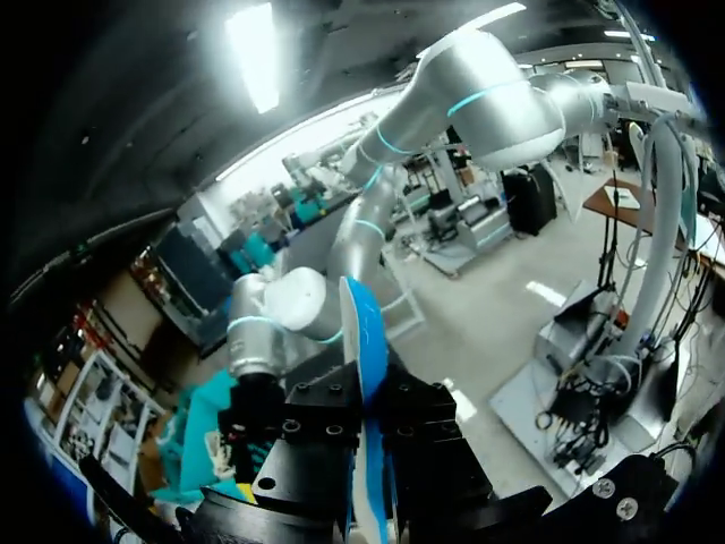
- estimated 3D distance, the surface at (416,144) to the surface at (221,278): 1.75 m
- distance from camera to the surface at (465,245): 1.95 m
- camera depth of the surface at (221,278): 1.59 m
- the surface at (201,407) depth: 0.58 m
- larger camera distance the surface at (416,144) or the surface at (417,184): The surface at (417,184)
